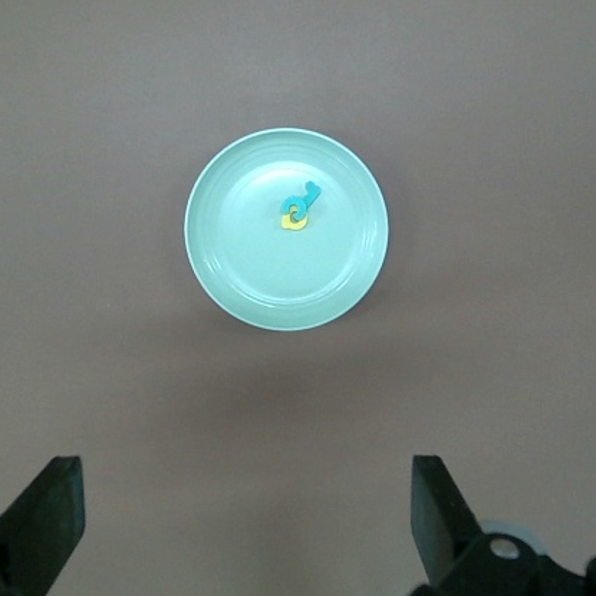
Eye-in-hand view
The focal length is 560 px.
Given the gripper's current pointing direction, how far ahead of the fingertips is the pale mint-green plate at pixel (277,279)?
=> Estimated 40 centimeters.
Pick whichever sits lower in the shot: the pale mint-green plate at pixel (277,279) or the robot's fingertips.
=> The robot's fingertips are lower in the shot.
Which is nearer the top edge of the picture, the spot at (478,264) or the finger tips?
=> The spot at (478,264) is nearer the top of the picture than the finger tips.
